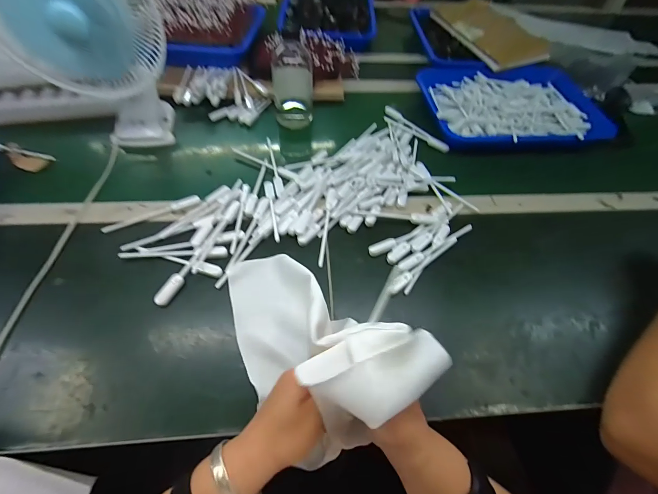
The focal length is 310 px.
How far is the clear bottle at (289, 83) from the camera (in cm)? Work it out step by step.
Endpoints: (290, 38), (295, 129)
True span ~ 18.3 cm
Span in pixels = sqrt((295 - 290)**2 + (129 - 38)**2) = 91 px
Distance = focal length * true span / span in pixels = 310 * 18.3 / 91 = 62.3 cm
